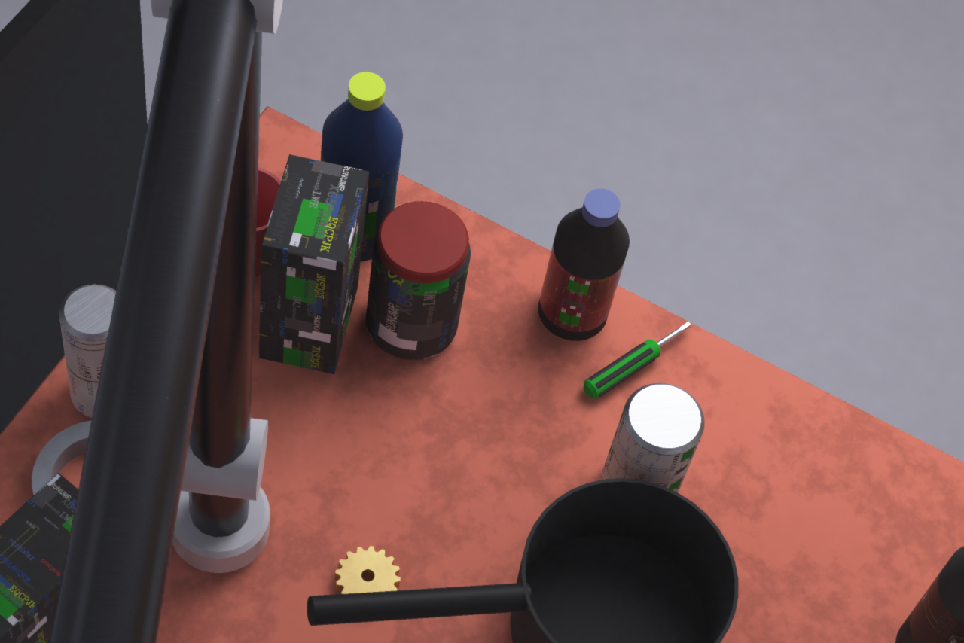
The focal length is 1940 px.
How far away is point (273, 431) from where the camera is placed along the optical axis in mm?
1643

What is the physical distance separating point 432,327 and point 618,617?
0.948 ft

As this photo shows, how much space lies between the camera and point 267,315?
5.308 ft

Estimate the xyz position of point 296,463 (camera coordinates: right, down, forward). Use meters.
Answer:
(-0.156, 0.119, 1.629)

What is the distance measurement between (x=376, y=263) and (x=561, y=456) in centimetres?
23.2

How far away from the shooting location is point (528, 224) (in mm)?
2608

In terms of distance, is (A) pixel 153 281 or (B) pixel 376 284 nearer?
(A) pixel 153 281

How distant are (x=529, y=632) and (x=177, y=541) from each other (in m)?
0.291

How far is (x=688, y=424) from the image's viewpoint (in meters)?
1.548

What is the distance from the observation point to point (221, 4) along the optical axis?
1031 mm

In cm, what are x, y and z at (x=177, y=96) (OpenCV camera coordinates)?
(-15.7, -11.6, 100.2)

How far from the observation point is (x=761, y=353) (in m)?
2.538

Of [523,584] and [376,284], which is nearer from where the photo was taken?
[523,584]

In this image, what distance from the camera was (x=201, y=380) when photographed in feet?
4.464

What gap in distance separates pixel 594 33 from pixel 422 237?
4.159 ft

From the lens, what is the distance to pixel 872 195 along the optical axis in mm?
2698

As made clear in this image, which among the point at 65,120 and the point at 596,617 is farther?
the point at 65,120
